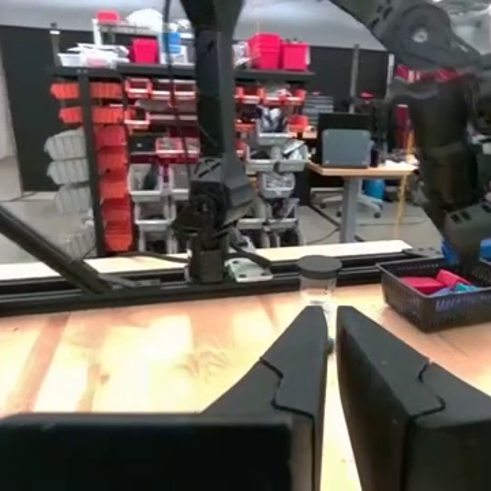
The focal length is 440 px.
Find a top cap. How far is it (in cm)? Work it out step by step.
Pixel: (318, 266)
Opposite edges: (299, 267), (341, 267)
Size in the image = 341 − 299 = 42 px
True size ≈ 4.2 cm
Distance from the camera = focal length × true size ÷ size in the image = 440 × 4.2 ÷ 42 = 44.0 cm
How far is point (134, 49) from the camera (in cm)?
201.1
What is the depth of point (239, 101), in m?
2.037
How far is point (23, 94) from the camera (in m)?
3.475
